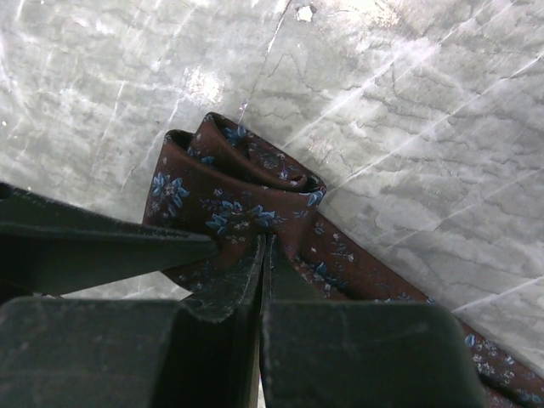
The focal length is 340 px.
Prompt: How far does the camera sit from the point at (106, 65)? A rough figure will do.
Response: Roughly 7 in from the viewpoint.

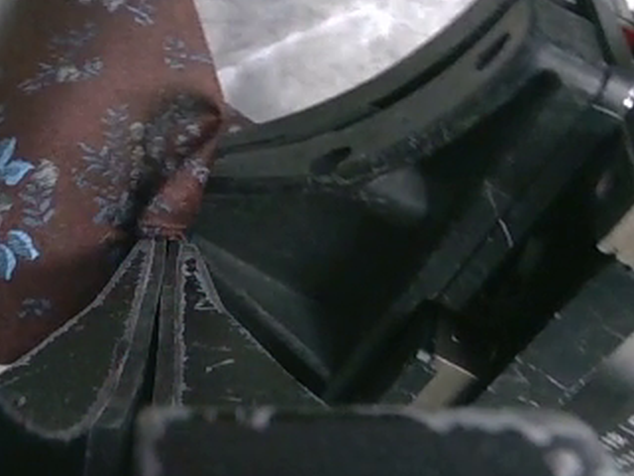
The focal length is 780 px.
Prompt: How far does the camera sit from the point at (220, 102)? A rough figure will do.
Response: Roughly 6 in from the viewpoint.

